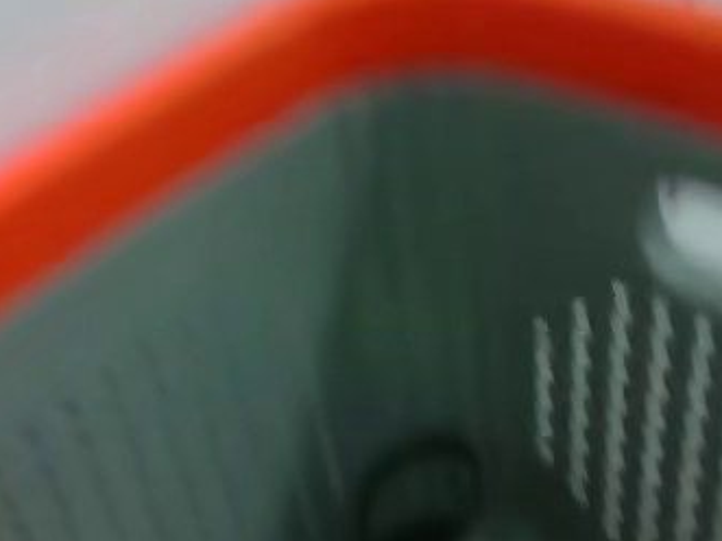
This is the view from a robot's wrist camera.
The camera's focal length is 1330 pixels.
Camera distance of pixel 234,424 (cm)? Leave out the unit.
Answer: 32.4
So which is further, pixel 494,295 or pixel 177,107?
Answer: pixel 494,295
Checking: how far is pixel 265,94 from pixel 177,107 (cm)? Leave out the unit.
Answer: 2.2
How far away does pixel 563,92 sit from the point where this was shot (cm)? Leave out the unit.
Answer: 28.5
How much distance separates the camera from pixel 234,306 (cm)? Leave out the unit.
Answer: 30.4
